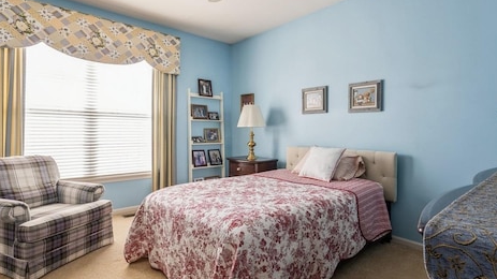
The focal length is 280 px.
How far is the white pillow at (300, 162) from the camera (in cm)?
325.8
